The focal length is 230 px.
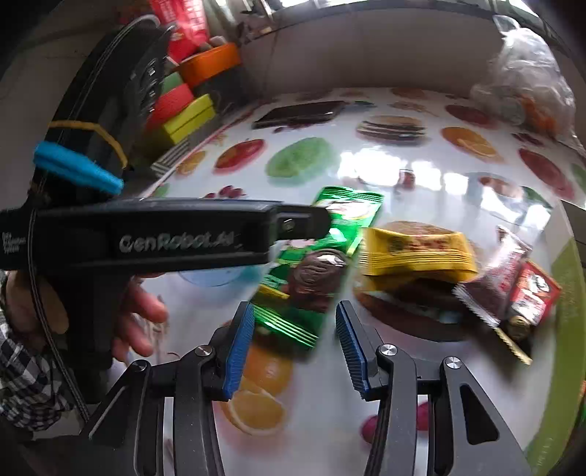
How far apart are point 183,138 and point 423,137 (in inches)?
18.86

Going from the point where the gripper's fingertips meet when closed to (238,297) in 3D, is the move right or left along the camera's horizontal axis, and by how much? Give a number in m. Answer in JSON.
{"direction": "left", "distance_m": 0.041}

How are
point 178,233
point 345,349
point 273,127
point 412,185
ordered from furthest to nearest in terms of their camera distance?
point 273,127 > point 412,185 > point 345,349 > point 178,233

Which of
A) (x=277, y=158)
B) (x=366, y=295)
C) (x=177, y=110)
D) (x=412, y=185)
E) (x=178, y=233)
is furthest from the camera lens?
(x=177, y=110)

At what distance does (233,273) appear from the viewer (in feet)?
0.574

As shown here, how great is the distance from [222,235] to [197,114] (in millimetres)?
533

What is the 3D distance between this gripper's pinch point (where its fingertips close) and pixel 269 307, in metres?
0.016

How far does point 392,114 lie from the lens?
26.7 centimetres

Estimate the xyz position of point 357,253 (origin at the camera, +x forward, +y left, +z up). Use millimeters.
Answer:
(148, -44, -3)

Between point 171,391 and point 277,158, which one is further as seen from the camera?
point 277,158

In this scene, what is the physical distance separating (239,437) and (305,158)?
10.56 inches

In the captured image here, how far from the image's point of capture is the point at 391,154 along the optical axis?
0.207m

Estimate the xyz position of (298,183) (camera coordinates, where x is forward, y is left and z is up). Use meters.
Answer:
(0.220, -0.006, 0.065)

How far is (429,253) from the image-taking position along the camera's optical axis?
0.109 metres

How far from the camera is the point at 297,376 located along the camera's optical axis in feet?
0.373

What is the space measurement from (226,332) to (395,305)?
0.309ft

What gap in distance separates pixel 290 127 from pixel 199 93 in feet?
1.125

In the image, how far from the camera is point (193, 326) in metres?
0.157

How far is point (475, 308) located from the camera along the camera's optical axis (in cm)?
9.1

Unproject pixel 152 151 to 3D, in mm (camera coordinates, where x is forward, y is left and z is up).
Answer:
(464, 363, 254)

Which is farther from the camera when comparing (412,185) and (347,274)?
(412,185)

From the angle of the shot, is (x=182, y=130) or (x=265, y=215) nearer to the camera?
(x=265, y=215)

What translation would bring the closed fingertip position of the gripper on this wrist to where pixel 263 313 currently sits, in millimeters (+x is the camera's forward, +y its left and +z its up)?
(4, 19, -3)

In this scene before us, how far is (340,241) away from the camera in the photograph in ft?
0.485

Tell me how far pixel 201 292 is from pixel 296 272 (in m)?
0.088

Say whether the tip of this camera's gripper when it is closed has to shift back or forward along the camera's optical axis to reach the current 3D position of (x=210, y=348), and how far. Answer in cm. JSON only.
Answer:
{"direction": "back", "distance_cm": 5.1}

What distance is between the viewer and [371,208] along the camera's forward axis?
0.163m
